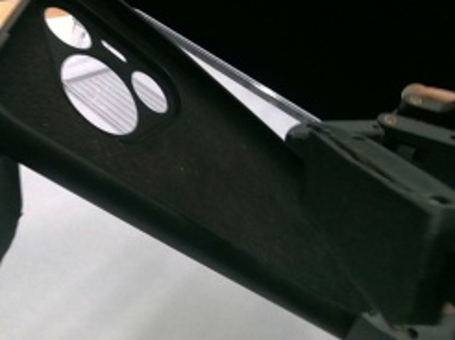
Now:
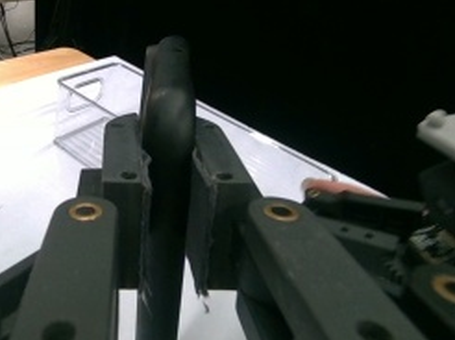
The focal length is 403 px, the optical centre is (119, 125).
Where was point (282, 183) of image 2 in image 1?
hidden
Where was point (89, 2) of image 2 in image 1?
out of view
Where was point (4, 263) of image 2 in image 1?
hidden
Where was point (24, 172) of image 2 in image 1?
hidden
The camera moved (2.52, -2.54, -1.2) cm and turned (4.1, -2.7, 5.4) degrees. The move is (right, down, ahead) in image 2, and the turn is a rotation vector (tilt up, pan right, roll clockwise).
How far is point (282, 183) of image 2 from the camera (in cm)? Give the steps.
In image 1: hidden, so can't triangulate
Depth by eye ≈ 43.8 cm
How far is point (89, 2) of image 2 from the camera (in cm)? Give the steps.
In image 1: out of view, so can't triangulate
Depth by eye ≈ 152.8 cm
